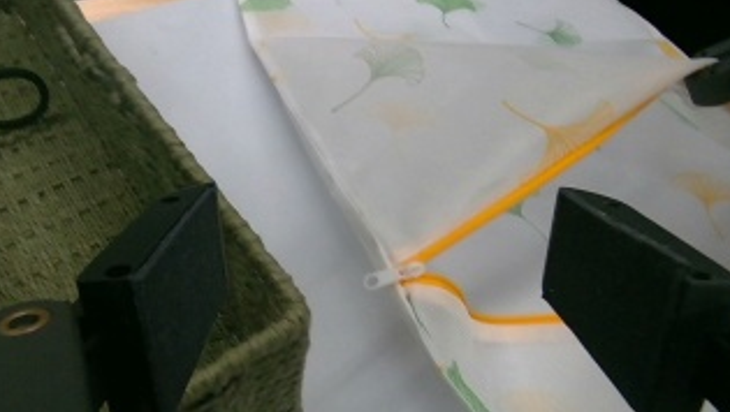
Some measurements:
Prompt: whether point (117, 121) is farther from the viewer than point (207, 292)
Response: Yes

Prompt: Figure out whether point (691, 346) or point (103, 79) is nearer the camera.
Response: Point (691, 346)

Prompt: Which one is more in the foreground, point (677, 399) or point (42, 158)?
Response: Point (677, 399)

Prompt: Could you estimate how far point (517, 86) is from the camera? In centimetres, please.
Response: 27.0 cm

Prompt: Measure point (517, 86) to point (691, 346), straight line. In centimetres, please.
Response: 21.5 cm

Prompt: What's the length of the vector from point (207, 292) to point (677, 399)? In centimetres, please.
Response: 8.1 cm

